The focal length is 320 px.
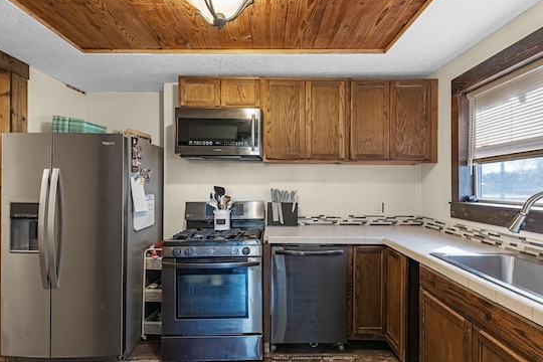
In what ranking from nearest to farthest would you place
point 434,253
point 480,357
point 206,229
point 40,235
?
point 480,357
point 434,253
point 40,235
point 206,229

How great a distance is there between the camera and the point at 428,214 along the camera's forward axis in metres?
2.82

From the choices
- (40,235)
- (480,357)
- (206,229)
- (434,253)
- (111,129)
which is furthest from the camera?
(111,129)

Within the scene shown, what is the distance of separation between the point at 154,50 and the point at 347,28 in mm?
1407

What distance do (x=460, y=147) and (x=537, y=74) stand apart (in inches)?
28.5

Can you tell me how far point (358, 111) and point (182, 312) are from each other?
214 cm

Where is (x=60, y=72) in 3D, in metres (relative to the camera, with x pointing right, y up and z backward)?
(-1.83, 0.94, -2.82)

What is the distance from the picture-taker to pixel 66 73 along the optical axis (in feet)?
9.32

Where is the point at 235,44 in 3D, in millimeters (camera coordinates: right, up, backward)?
(-253, 981, -2272)

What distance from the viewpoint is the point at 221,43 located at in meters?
2.27

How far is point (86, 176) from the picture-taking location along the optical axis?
7.59 ft

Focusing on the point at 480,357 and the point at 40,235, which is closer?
the point at 480,357

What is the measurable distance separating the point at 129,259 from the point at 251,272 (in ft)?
2.99

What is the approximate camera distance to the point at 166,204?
10.1 feet

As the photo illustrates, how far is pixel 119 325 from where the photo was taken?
7.67ft

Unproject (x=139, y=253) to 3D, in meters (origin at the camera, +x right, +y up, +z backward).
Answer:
(-1.04, -0.58, -2.57)

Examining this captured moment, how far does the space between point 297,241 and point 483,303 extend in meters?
1.28

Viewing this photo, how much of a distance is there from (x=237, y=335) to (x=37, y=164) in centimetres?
188

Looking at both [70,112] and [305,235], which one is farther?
[70,112]

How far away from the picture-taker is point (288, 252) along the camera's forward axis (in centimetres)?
237

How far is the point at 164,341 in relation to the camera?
2352 mm

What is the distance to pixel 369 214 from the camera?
9.90 feet
